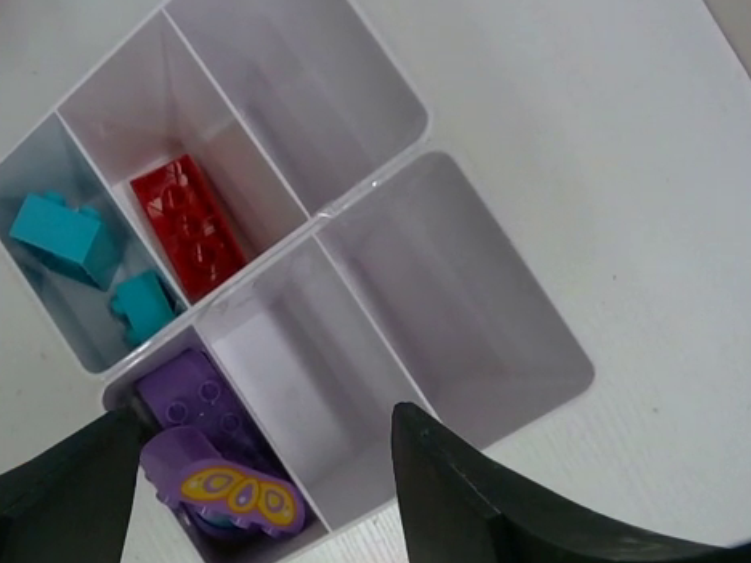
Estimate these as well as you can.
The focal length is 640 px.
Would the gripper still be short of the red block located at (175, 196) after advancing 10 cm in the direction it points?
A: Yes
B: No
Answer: A
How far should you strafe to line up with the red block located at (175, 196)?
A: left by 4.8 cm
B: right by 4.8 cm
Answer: A
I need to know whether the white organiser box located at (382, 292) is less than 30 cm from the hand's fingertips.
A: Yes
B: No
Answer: A
